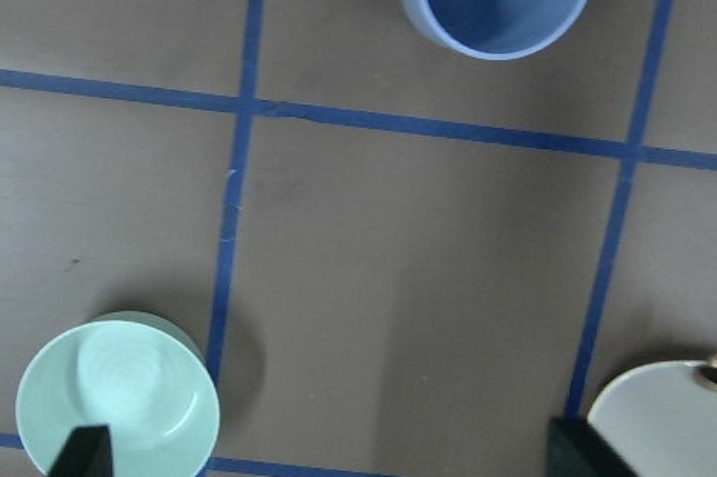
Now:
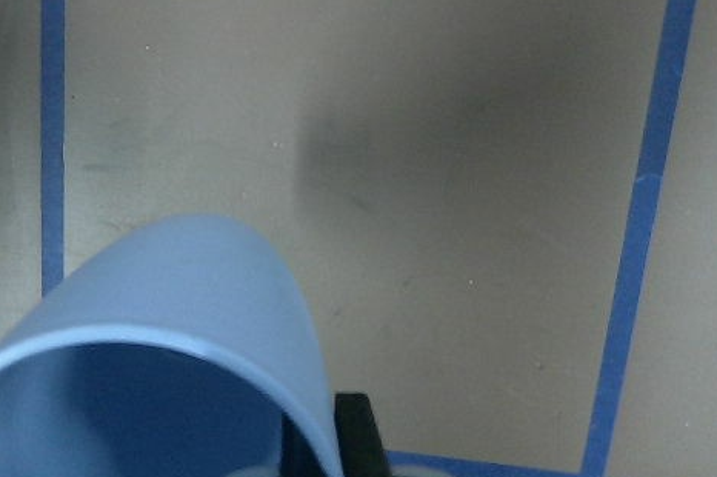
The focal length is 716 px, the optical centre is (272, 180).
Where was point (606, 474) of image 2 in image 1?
[643, 141]
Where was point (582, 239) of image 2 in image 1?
out of view
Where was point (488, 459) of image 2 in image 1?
[564, 131]
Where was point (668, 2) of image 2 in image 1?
out of view
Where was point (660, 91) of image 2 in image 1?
out of view
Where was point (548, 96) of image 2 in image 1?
out of view
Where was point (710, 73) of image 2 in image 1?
out of view
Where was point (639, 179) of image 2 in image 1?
out of view
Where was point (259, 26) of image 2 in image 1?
out of view
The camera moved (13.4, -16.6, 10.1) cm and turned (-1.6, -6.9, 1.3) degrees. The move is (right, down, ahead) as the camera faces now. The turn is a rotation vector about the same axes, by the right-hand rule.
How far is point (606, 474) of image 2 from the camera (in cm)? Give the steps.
In image 1: (643, 141)
Lens distortion: small
With the camera's turn undone = (643, 141) rotated by (1.6, 6.9, -1.3) degrees = (760, 107)
Disparity in y = 107 − 474 = -367 px
Pixels from centre = 107 − 180 = -73 px
Depth = (focal length × move down − pixels from centre × move ahead) ÷ disparity = (716 × (-16.6) − (-73) × 10.1) ÷ (-367) = (-11885.6 − (-737.3)) ÷ (-367) = -11148.3 ÷ (-367) = 30.4 cm
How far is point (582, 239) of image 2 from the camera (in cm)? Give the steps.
In image 1: out of view, so can't triangulate
Estimated depth ≈ 28.2 cm
